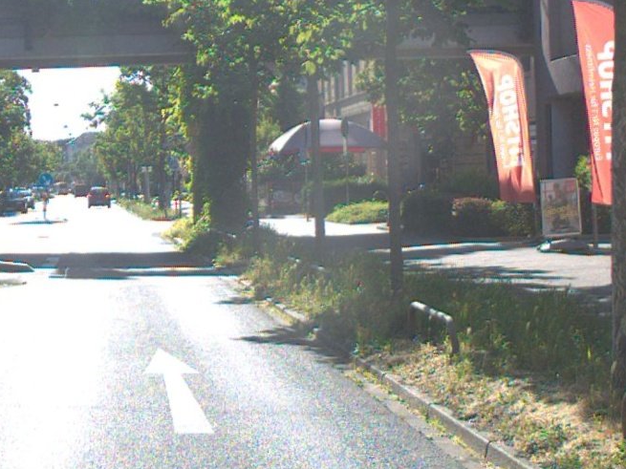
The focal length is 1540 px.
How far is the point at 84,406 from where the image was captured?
10.7 metres

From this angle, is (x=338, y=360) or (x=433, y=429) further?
(x=338, y=360)

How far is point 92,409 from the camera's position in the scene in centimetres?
1058

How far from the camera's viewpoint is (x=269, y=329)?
16.6 m

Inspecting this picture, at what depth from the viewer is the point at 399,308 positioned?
14222 mm

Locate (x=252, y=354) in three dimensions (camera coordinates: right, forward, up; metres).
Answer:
(-0.56, 14.09, -1.05)

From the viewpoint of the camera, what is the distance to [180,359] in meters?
13.6

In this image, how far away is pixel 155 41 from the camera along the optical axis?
38864 millimetres

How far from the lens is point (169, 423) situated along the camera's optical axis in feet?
32.8

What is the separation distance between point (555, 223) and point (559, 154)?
10.3m

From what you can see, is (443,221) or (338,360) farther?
(443,221)

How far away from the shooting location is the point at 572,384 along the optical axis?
9.85 metres

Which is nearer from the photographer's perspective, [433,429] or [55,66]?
[433,429]

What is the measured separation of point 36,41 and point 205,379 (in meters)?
27.3

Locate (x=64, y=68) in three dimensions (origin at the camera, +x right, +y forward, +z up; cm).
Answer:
(-691, 4252, 441)

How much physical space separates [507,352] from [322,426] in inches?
88.7

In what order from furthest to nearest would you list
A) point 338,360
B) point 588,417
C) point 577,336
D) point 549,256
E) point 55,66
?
1. point 55,66
2. point 549,256
3. point 338,360
4. point 577,336
5. point 588,417

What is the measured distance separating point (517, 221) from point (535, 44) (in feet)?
35.6

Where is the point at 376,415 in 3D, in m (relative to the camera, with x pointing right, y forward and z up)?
(0.41, 10.36, -1.14)

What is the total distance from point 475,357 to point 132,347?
4355 millimetres

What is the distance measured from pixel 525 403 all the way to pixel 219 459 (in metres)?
1.98

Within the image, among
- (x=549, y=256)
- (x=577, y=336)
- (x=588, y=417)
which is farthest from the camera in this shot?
(x=549, y=256)

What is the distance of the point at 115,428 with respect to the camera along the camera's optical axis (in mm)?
9864
